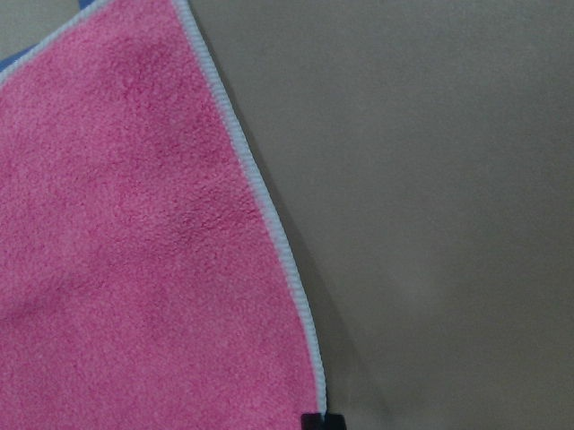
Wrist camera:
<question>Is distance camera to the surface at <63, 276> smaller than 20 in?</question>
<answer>Yes.</answer>
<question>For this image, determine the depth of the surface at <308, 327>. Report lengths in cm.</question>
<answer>Roughly 17 cm.</answer>
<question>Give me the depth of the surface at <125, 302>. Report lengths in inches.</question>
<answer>Roughly 8 in.</answer>
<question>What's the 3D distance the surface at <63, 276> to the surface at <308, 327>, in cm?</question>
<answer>Roughly 13 cm.</answer>
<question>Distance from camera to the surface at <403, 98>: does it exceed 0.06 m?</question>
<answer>Yes.</answer>
